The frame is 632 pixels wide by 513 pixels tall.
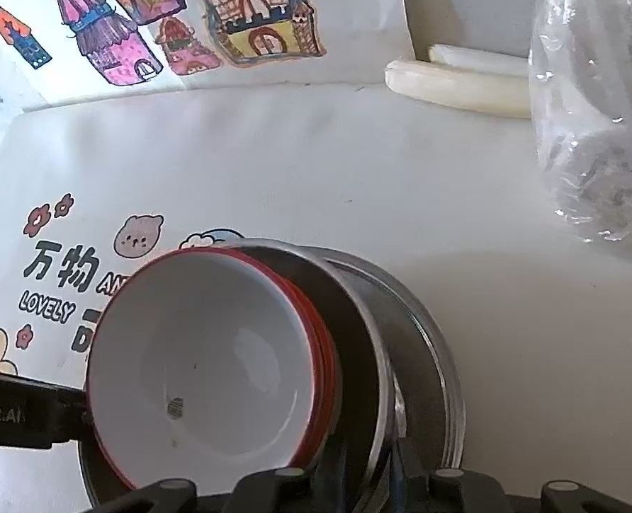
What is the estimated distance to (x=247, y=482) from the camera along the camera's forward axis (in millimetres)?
89

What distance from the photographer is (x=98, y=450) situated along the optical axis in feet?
0.54

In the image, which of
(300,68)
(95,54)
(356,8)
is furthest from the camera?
(95,54)

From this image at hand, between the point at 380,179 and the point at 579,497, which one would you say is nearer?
the point at 579,497

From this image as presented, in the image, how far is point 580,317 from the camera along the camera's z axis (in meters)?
0.21

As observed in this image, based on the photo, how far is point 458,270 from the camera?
246 millimetres

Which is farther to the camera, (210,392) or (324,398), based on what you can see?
(210,392)

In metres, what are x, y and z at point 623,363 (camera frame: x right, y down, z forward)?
(0.132, 0.043, 0.197)

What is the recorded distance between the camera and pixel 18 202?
16.27 inches

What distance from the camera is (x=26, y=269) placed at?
0.36m

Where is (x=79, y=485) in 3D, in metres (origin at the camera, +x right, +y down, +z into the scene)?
(-0.136, 0.123, 0.256)

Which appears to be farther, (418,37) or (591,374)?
(418,37)

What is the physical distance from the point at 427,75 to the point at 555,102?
110mm

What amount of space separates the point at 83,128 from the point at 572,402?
427mm

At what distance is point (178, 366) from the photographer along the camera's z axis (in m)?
0.17

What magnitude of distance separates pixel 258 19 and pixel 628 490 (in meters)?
0.33

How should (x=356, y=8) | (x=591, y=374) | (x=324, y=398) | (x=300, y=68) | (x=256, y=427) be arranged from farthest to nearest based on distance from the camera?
(x=300, y=68) → (x=356, y=8) → (x=591, y=374) → (x=256, y=427) → (x=324, y=398)

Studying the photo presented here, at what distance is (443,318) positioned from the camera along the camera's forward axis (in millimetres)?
236

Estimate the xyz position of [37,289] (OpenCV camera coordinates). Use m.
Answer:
(-0.203, 0.018, 0.347)

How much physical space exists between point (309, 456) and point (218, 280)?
0.202 feet

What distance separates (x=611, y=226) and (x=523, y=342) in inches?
2.62

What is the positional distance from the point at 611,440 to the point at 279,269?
0.15 meters

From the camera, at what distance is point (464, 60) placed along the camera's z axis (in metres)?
0.28
